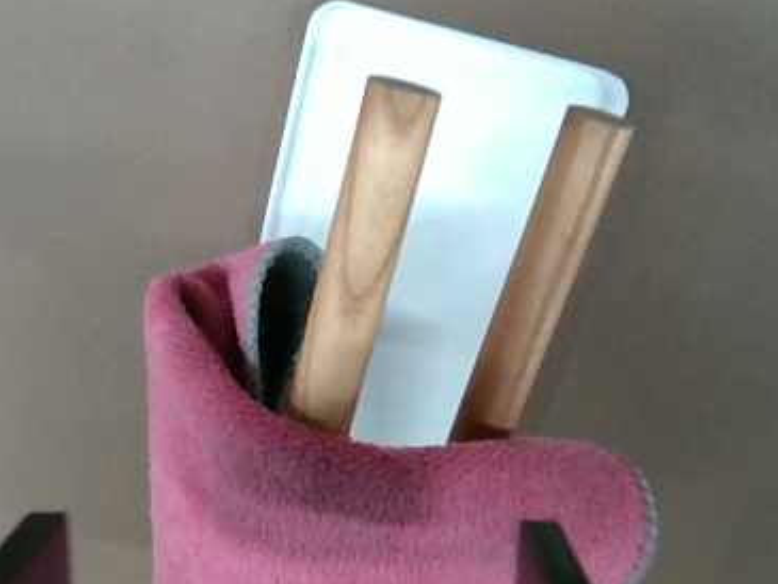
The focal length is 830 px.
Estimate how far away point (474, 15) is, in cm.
26.5
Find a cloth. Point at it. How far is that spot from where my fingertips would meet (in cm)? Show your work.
Where the fingertips would meet: at (293, 570), depth ≈ 16.4 cm
Cloth: at (331, 570), depth ≈ 16.9 cm
Ahead = object depth - fingertip depth = 16.9 - 16.4 = 0.5 cm
Right of the fingertips ≈ 0.7 cm
Down from the fingertips ≈ 0.2 cm
Total distance = √(ahead² + right² + down²) = √(0.5² + 0.7² + 0.2²) = 0.9 cm
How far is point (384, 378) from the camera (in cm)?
31.6
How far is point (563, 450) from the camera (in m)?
0.198
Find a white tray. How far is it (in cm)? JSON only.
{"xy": [506, 94], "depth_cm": 27.1}
